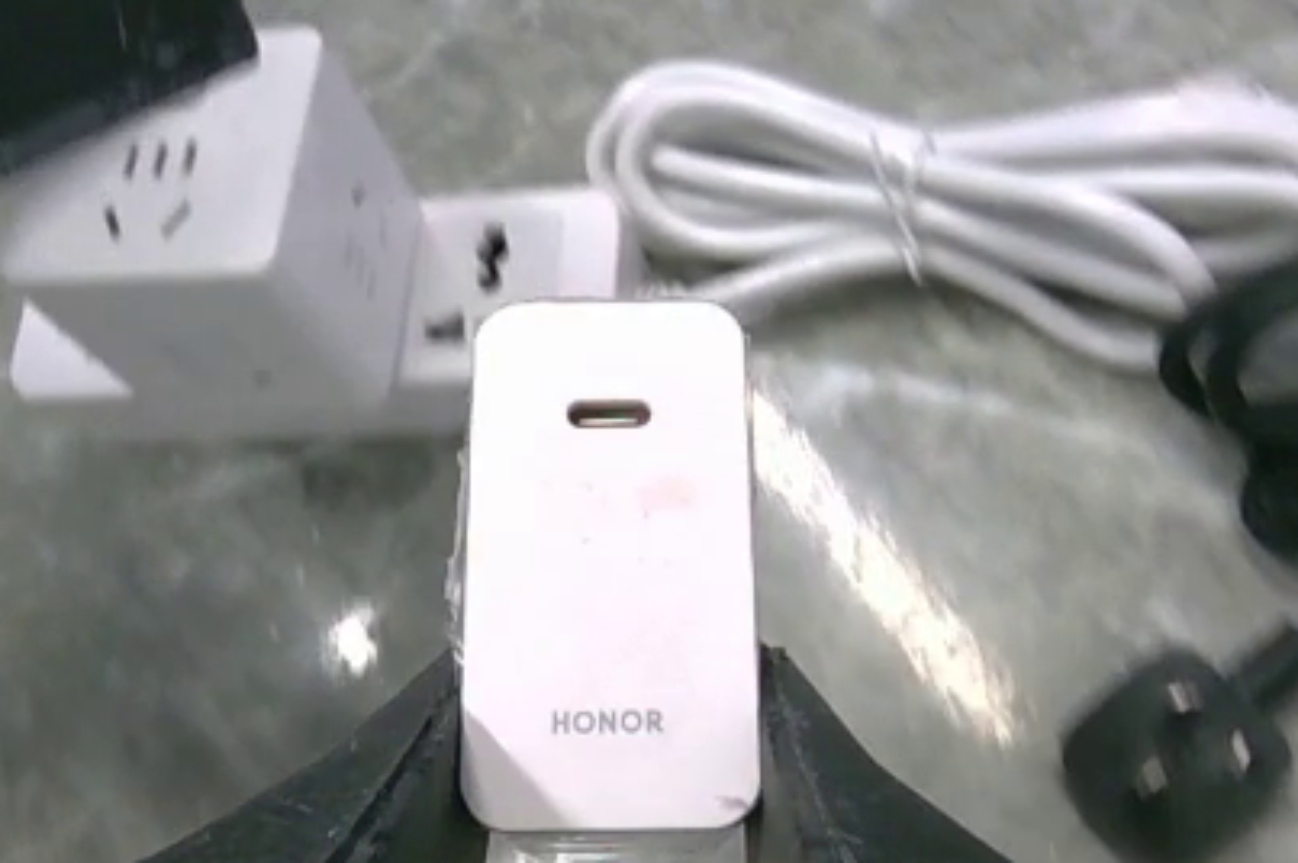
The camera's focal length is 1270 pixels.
- Determine whether the black plug at x=1177, y=758 is narrower than 5.1 cm.
Options: Yes | No
- Yes
- What distance separates the black plug at x=1177, y=758 from the camera?
Options: 14.6 cm | 24.1 cm
- 24.1 cm
